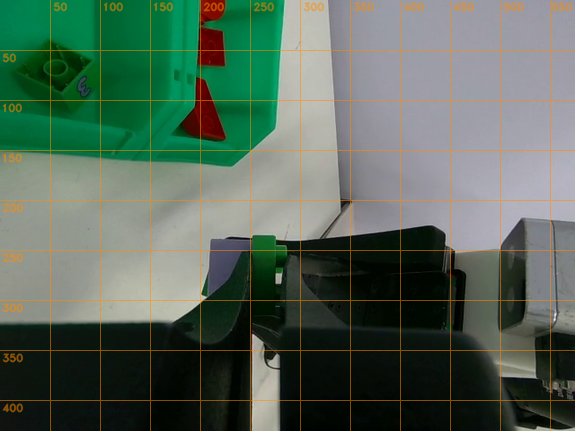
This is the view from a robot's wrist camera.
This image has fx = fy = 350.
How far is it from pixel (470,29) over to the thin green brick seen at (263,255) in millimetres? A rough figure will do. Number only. 566
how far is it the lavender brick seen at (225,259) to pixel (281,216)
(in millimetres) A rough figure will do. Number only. 379
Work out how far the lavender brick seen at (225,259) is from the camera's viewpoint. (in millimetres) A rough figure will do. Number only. 147
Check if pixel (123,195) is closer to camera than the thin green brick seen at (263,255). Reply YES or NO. NO
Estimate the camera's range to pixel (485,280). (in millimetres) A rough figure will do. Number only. 167
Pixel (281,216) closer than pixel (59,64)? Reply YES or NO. NO
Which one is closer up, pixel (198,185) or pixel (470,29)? pixel (198,185)
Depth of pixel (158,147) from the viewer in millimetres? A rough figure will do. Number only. 258
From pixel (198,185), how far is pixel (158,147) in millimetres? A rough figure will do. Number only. 107
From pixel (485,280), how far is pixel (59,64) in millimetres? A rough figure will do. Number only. 266
